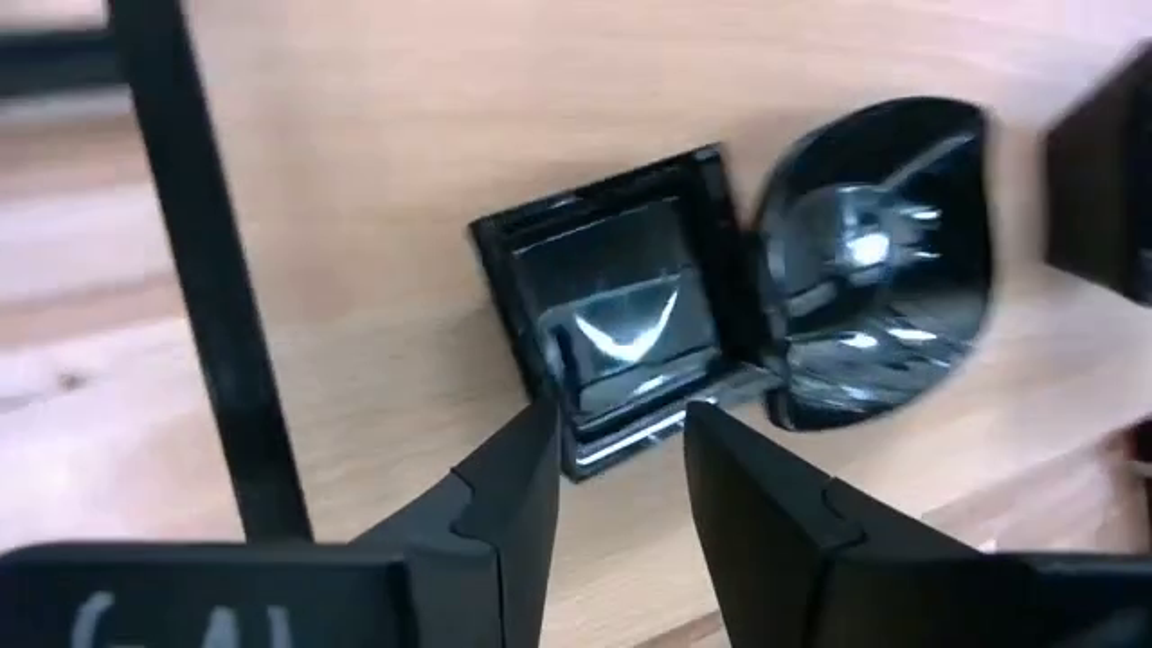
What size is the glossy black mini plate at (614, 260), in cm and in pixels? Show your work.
Physical size: about 6.3 cm
Edges: (592, 184), (675, 431)
Size in the image = sqrt((675 - 592)^2 + (431 - 184)^2) = 261 px
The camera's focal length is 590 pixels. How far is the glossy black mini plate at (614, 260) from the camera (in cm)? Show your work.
Depth = focal length * physical size / size in the image = 590 * 6.3 / 261 = 14.2 cm
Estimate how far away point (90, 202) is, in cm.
23.7
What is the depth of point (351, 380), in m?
0.135
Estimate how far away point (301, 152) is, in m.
0.127
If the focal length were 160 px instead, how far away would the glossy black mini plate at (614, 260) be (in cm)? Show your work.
Depth = focal length * physical size / size in the image = 160 * 6.3 / 261 = 3.9 cm
